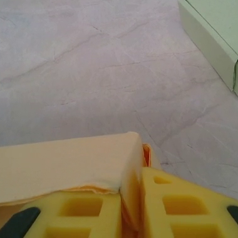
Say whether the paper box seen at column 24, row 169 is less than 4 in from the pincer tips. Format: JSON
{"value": true}
